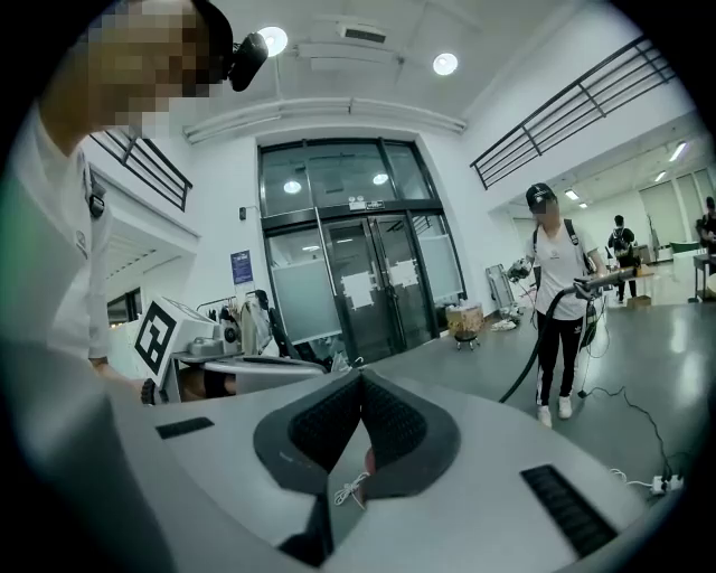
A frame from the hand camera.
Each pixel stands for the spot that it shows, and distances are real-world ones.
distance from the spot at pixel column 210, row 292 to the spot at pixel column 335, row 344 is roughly 2.07 metres
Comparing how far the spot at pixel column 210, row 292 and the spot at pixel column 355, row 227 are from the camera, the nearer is the spot at pixel column 210, row 292.
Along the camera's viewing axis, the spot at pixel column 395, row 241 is 2.97 metres out.
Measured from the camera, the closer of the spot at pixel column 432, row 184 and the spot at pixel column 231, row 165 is the spot at pixel column 231, row 165.
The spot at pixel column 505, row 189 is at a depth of 2.59 metres.
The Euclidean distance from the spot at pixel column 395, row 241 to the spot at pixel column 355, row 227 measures 0.76 metres.
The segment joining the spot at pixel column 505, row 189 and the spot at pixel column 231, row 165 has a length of 5.30 metres.
